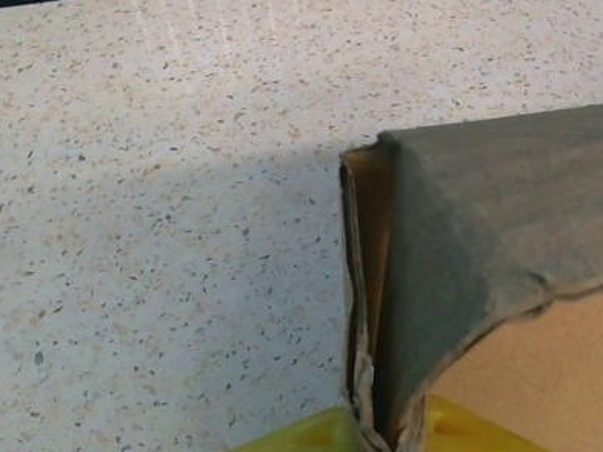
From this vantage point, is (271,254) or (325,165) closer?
(271,254)

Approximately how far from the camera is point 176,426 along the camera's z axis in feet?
0.74

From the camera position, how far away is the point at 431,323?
0.06 m

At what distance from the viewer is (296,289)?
0.836 ft

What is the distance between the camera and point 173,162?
0.30 meters

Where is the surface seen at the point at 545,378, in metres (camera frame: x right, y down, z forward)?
(0.054, 0.034, 0.128)

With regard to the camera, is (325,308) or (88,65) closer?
(325,308)

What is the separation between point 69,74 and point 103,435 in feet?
0.69

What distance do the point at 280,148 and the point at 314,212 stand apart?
0.04 m

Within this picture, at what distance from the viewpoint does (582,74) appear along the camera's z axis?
0.32 m

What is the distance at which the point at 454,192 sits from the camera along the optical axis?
67mm

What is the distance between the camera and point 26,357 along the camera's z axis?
247 millimetres

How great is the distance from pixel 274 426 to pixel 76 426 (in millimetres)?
72

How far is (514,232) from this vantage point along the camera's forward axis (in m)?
0.06

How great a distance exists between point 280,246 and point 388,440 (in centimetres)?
20.4

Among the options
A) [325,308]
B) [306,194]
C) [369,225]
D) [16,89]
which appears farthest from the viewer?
[16,89]

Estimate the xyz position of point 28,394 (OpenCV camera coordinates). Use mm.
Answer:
(-102, 63, 238)

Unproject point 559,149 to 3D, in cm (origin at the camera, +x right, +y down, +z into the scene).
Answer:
(3.3, -1.0, 7.4)

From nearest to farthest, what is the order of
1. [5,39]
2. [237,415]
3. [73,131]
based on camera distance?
1. [237,415]
2. [73,131]
3. [5,39]

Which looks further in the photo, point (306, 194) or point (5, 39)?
point (5, 39)

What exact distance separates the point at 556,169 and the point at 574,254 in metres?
0.02

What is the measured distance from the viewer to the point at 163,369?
239 millimetres
